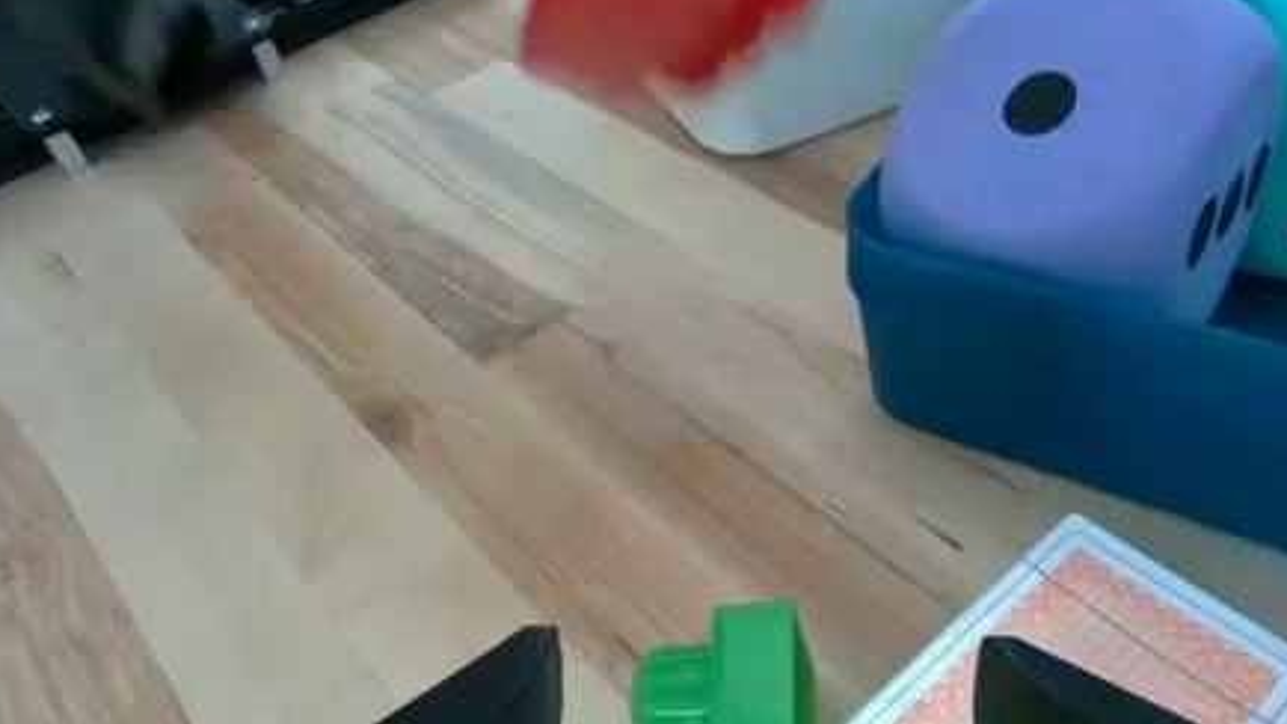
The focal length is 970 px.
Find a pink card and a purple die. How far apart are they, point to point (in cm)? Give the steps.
Pink card: pixel (1083, 600), depth ≈ 22.5 cm
Purple die: pixel (1083, 132), depth ≈ 22.5 cm
Difference in the image plane ≈ 10.9 cm
Depth difference = 22.5 − 22.5 = 0.0 cm
Distance = √(difference in the image plane² + depth difference²) = √(10.9² + 0.0²) = 10.9 cm
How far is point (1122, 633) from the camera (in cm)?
21.9
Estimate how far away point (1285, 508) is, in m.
0.23
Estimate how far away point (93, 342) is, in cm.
36.8
